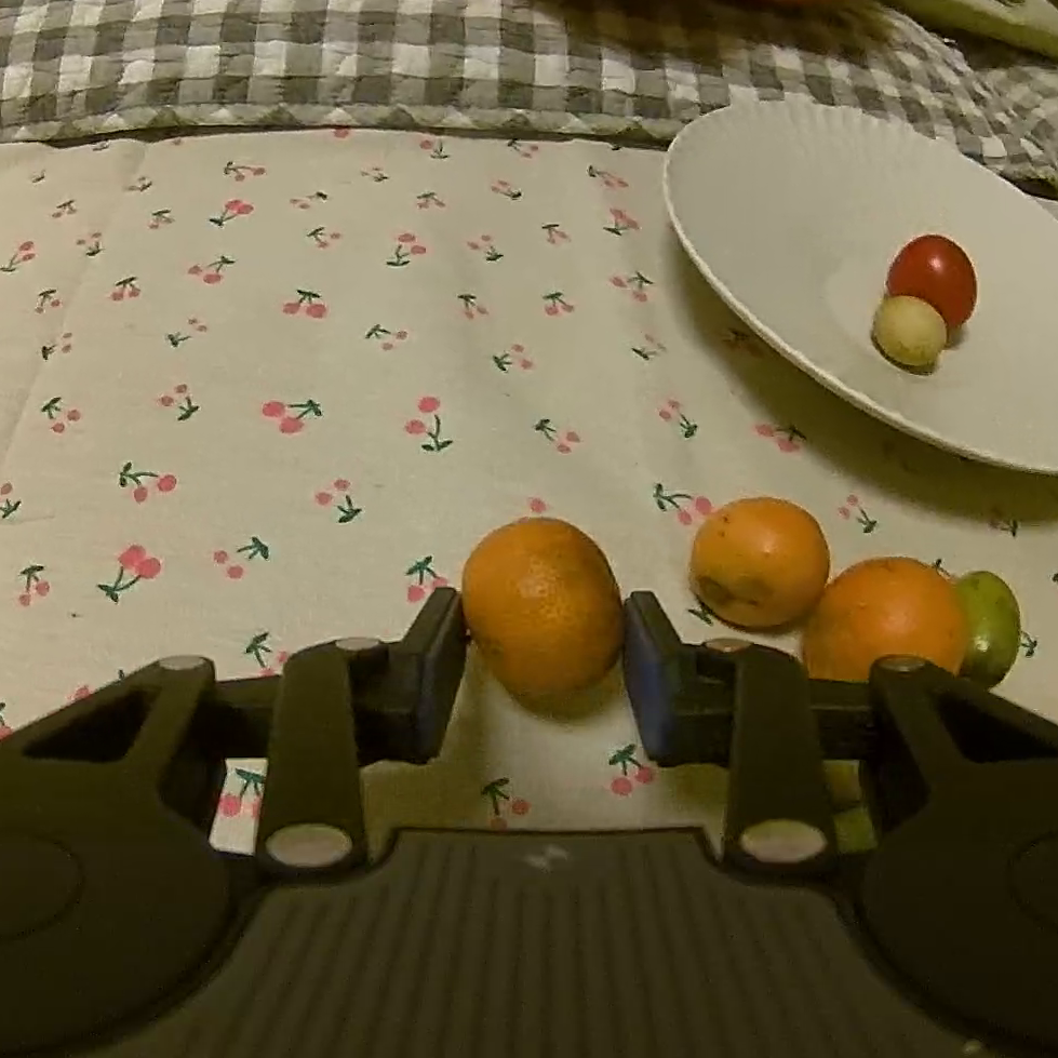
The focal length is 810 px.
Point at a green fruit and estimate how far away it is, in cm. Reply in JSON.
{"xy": [989, 626], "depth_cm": 18.6}
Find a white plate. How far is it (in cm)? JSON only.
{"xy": [773, 213], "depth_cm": 30.3}
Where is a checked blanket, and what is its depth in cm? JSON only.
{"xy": [232, 8], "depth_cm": 30.5}
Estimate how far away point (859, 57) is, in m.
0.383
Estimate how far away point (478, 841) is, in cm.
6.1
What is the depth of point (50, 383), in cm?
21.8
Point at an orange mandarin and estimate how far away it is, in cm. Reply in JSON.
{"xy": [543, 613], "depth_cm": 14.5}
